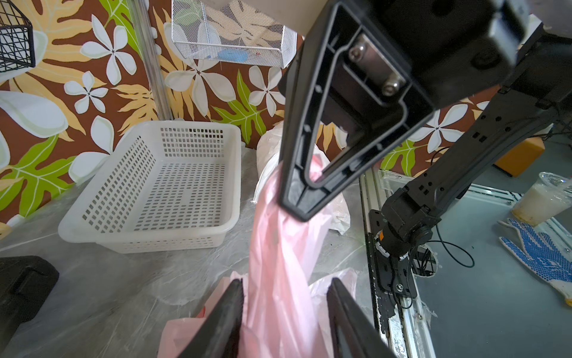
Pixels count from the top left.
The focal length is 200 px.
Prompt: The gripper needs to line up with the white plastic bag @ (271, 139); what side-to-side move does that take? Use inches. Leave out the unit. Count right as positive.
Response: -1.2

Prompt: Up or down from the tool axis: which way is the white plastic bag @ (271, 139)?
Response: down

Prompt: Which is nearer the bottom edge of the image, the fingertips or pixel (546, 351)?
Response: pixel (546, 351)

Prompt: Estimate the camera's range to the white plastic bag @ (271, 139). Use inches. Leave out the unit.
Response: 18.6

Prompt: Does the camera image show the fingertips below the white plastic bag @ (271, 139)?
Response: yes

